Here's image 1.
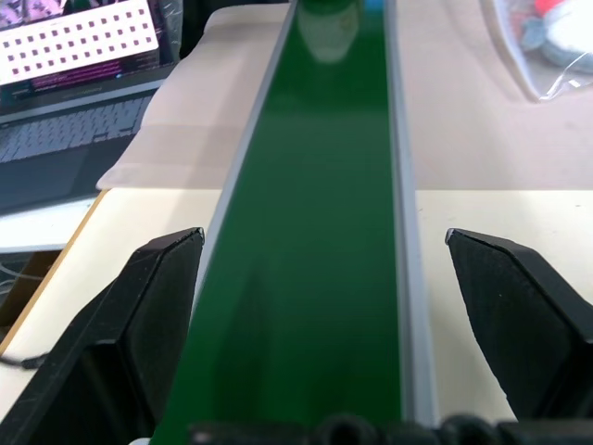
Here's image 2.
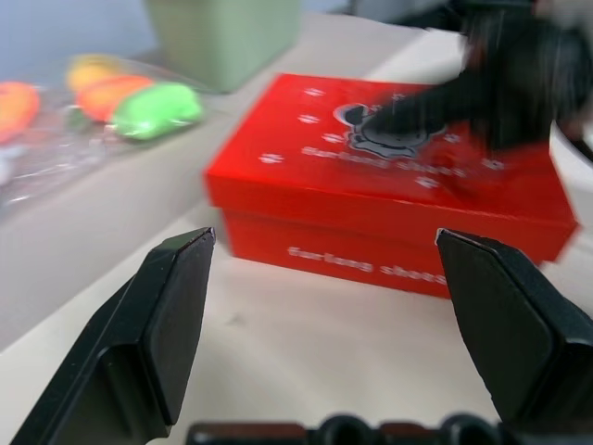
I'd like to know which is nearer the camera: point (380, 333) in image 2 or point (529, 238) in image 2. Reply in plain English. Comparing point (380, 333) in image 2 with point (529, 238) in image 2, the nearer to the camera is point (529, 238) in image 2.
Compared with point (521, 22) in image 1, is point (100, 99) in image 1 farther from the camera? yes
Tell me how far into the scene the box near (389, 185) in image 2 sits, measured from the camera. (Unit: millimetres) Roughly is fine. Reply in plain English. The box near (389, 185) in image 2 lies at roughly 189 mm from the camera.
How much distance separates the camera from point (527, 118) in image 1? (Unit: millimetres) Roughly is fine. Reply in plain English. The camera sees point (527, 118) in image 1 at a depth of 280 mm.
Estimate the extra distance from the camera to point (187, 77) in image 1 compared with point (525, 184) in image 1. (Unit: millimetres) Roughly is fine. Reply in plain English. Behind point (525, 184) in image 1, at a greater camera distance, sits point (187, 77) in image 1, by 160 mm.
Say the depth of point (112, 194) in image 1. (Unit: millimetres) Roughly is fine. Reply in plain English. The camera sees point (112, 194) in image 1 at a depth of 285 mm.
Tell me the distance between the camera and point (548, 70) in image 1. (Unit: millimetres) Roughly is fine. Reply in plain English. As far as I can tell, point (548, 70) in image 1 is 302 mm from the camera.
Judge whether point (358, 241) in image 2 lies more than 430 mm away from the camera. no
